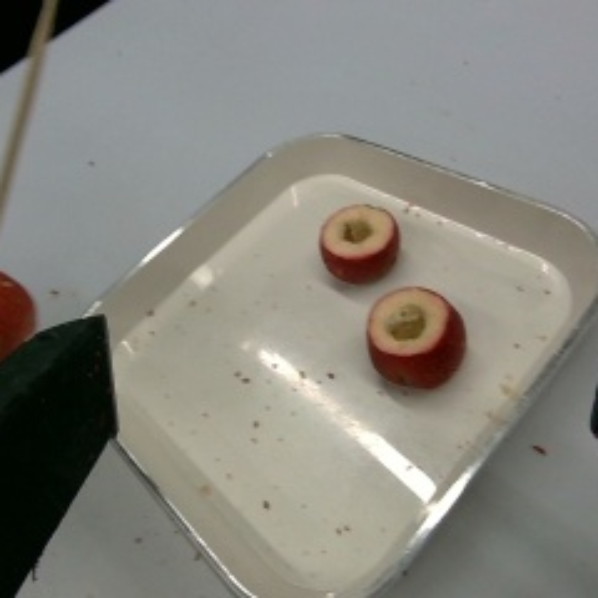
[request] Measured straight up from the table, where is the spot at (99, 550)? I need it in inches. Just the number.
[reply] 0.0
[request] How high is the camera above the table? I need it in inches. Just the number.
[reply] 6.2
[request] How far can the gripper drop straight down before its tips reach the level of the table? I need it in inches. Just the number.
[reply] 2.7
